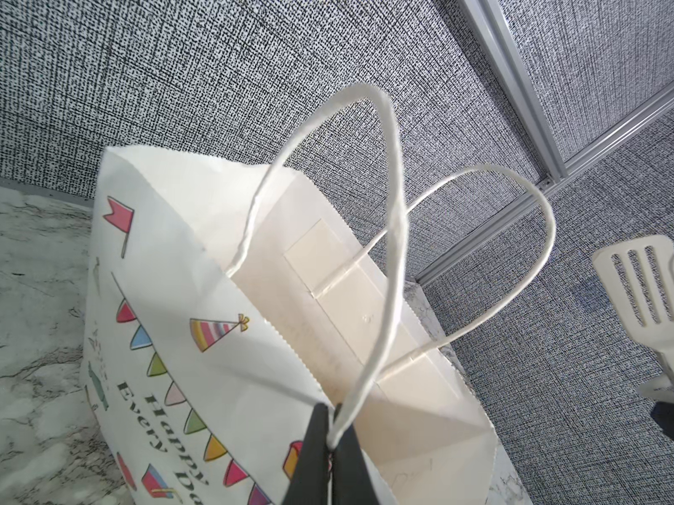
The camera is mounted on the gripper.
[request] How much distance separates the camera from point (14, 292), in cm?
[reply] 25.8
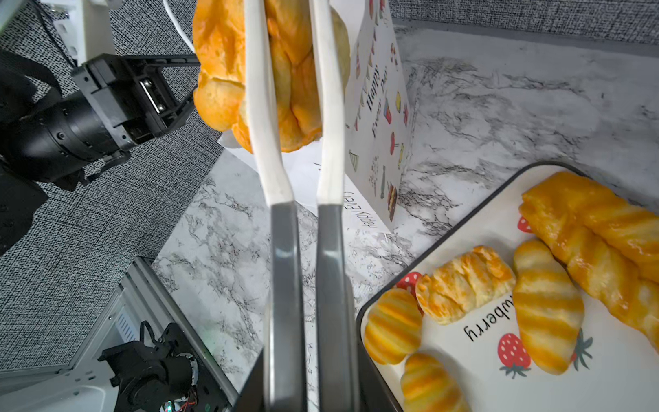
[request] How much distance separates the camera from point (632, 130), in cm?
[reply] 36.2
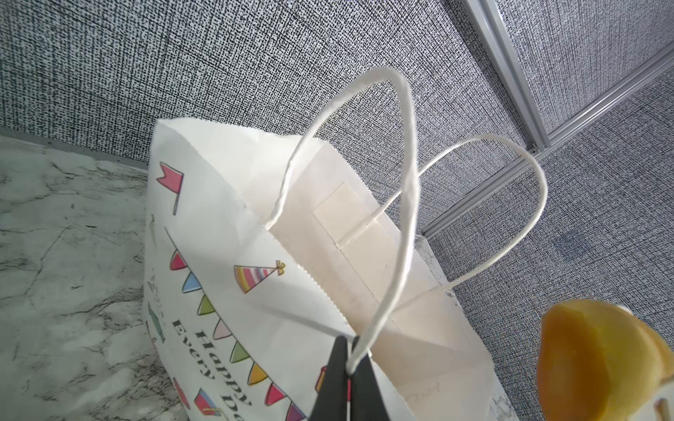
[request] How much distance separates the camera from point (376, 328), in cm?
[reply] 8.7
